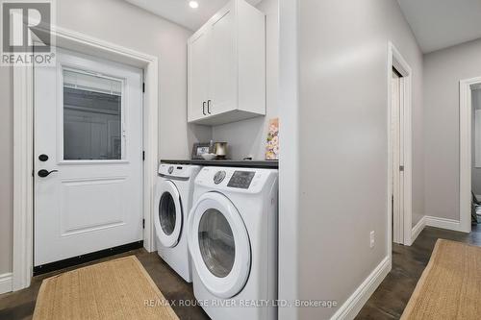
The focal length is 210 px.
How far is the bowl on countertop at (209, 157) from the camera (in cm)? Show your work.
Endpoints: (201, 156), (216, 156)
Real span ~ 14.9 cm
Span in the image = 216 - 201 = 15 px
Distance from the camera = focal length * real span / span in the image = 210 * 14.9 / 15 = 208.6 cm
